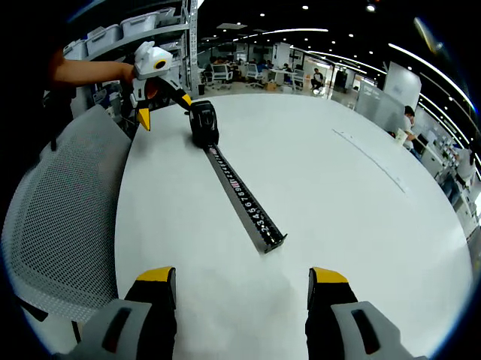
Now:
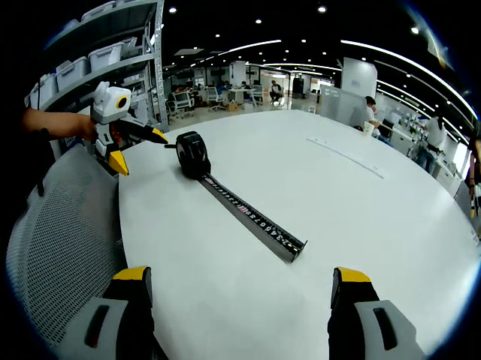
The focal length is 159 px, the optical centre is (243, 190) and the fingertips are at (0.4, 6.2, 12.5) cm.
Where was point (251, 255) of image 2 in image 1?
[227, 233]
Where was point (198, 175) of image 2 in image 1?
[204, 143]
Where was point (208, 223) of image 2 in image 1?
[198, 191]
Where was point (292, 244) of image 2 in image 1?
[270, 233]
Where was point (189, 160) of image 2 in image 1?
[198, 128]
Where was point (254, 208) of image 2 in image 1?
[245, 185]
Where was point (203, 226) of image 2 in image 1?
[192, 194]
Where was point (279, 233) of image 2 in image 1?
[261, 218]
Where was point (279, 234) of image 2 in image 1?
[262, 219]
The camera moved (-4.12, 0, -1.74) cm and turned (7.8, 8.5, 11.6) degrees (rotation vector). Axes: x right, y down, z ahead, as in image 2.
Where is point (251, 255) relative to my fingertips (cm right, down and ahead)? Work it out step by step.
In image 1: (227, 233)
Lens distortion: small
With the camera's turn undone = (227, 233) rotated by (-7.8, -8.5, -11.6) degrees = (213, 264)
Disparity in x = 213 - 251 = -38 px
Pixels from centre = 213 - 243 = -30 px
Depth = (focal length × move right - pixels from centre × move ahead) / disparity = (159 × (-4.12) - (-30) × (-1.74)) / (-38) = (-655.08 - 52.2) / (-38) = -707.28 / (-38) = 18.6 cm
Right of the camera ≈ 0.9 cm
Down from the camera ≈ 8.0 cm
From the fingertips = (right, down, depth) - fingertips = (0.9, 8.0, 18.6) - (0.4, 6.2, 12.5) = (0.5, 1.8, 6.1) cm
Is that point where the fingertips would close? no
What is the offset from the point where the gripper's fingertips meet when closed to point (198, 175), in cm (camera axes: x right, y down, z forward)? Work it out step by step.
In image 1: (204, 143)
Lens distortion: small
With the camera's turn undone = (204, 143) rotated by (-7.8, -8.5, -11.6) degrees = (173, 175)
Disparity in x = 173 - 198 = -25 px
Pixels from centre = 173 - 243 = -70 px
Depth = (focal length × move right - pixels from centre × move ahead) / disparity = (159 × (-4.12) - (-70) × (-1.74)) / (-25) = (-655.08 - 121.8) / (-25) = -776.88 / (-25) = 31.1 cm
Right of the camera ≈ -9.2 cm
Down from the camera ≈ -3.2 cm
From the fingertips = (right, down, depth) - fingertips = (-9.2, -3.2, 31.1) - (0.4, 6.2, 12.5) = (-9.6, -9.4, 18.6) cm
Is that point where the fingertips would close? no
